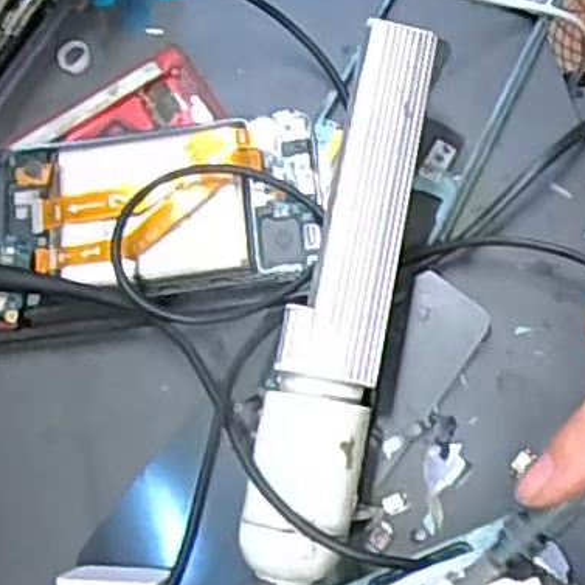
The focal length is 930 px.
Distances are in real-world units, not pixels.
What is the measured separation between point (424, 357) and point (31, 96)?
207mm

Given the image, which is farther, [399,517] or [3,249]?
[3,249]

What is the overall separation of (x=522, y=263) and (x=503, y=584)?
0.449 feet

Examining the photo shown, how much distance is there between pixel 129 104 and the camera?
1.340 ft

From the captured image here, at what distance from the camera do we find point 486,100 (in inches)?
15.29

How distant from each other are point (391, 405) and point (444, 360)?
2.7 cm

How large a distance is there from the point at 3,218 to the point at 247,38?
5.01 inches

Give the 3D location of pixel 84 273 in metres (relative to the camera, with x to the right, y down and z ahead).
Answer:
(-0.080, -0.009, 0.381)

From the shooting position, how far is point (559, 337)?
36.0 cm

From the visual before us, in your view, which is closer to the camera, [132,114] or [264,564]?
[264,564]

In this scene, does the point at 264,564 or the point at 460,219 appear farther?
the point at 460,219

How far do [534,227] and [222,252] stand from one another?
0.409 feet

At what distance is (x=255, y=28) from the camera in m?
0.416

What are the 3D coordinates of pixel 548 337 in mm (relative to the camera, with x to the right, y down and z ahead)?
(100, 18, 361)

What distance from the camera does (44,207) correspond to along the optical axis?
1.284ft

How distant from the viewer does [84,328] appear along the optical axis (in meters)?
0.386

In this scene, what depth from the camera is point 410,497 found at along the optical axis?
354 mm

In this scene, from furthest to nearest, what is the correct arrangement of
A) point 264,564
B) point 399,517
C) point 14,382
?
point 14,382, point 399,517, point 264,564

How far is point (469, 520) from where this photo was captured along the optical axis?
350mm

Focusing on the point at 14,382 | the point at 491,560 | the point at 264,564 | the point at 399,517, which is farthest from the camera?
the point at 14,382

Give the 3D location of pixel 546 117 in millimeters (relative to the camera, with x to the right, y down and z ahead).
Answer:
(108, -74, 380)

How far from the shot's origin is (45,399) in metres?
0.385
